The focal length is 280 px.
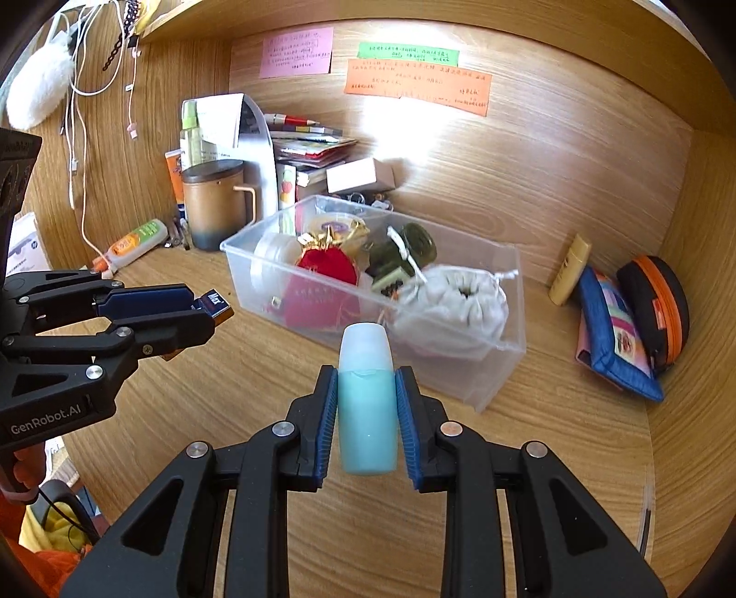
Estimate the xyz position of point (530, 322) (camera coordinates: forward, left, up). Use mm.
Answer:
(300, -202, -20)

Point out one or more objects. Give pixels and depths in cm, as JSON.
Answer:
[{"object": "bottle", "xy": [367, 405], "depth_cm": 10.7}]

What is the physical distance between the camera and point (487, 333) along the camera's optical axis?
17.0 centimetres

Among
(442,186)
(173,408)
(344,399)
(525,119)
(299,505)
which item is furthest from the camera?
(442,186)

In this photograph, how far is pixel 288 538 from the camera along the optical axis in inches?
4.82

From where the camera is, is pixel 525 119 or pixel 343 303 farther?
pixel 525 119

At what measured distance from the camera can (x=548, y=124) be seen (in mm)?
250

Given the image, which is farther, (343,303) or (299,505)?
(343,303)

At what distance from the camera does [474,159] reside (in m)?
0.327

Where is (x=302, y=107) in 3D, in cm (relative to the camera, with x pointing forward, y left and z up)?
(37.6, 10.0, 32.5)

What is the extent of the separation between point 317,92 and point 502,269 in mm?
379

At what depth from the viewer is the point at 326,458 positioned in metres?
0.076

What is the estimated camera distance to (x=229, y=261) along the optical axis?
235 mm

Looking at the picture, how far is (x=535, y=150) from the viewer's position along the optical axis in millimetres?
280

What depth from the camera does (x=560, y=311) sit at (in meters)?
0.324

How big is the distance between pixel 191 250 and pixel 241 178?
0.129 meters

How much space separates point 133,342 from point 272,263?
0.439ft

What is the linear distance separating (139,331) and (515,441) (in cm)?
25.4
